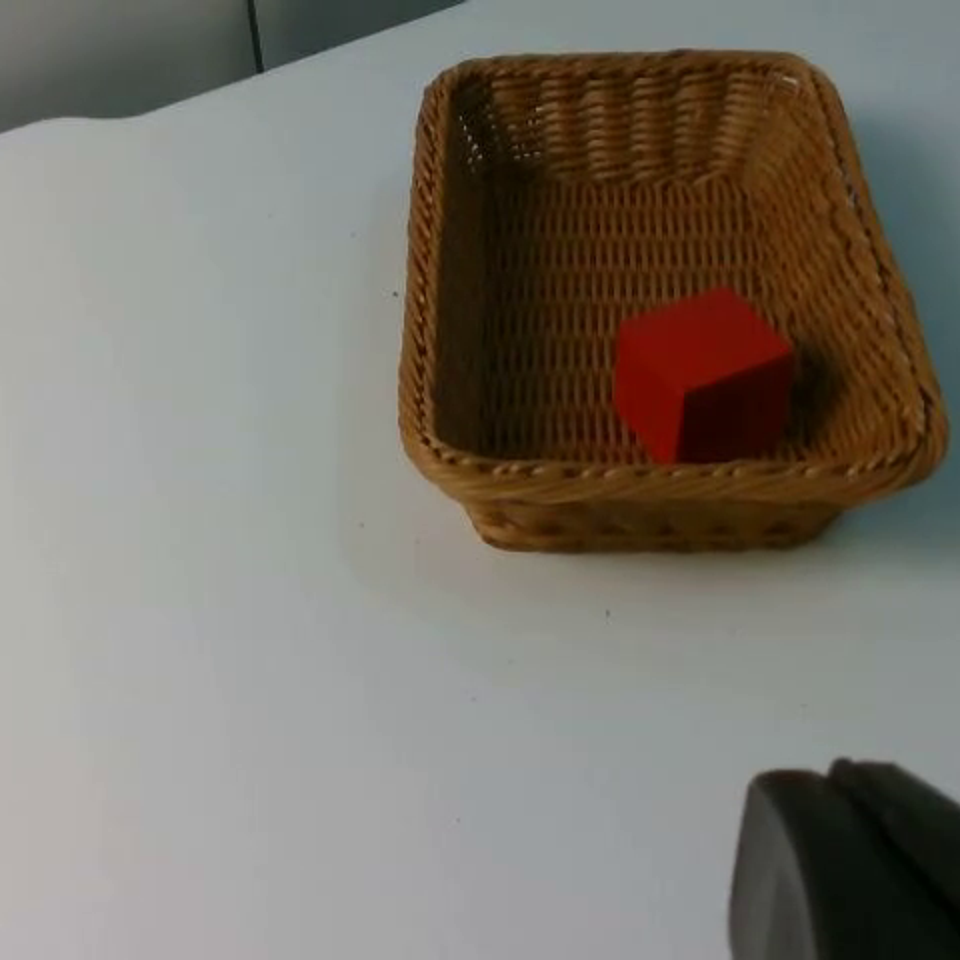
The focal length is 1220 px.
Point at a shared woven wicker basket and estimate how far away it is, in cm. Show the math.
Pixel: (429, 301)
Opposite edges: (407, 301), (913, 301)
Span in the image = 913 - 407 = 506 px
Actual span ≈ 20.2 cm
Depth = focal length * actual span / span in the image = 1220 * 20.2 / 506 = 48.7 cm
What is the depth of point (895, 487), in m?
0.437
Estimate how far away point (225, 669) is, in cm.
47.0
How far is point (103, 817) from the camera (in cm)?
43.3
